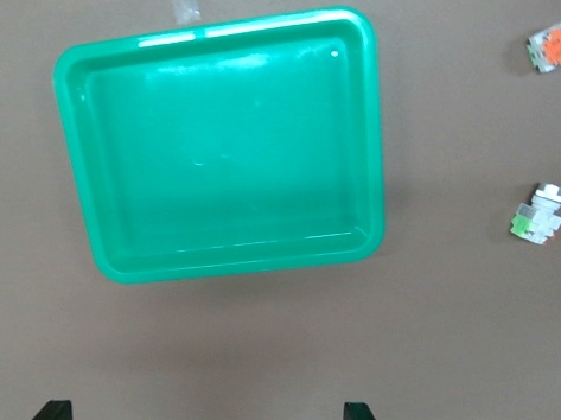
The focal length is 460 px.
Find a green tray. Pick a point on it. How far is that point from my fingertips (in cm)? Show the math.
Where the fingertips would meet: at (209, 412), depth ≈ 16.4 cm
Green tray: at (225, 147), depth ≈ 51.2 cm
Ahead = object depth − fingertip depth = 51.2 − 16.4 = 34.8 cm
Right of the fingertips ≈ -0.4 cm
Down from the fingertips ≈ -16.4 cm
Distance = √(ahead² + right² + down²) = √(34.8² + (-0.4)² + (-16.4)²) = 38.5 cm
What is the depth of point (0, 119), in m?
0.516
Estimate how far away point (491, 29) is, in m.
0.463
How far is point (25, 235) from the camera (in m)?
0.557
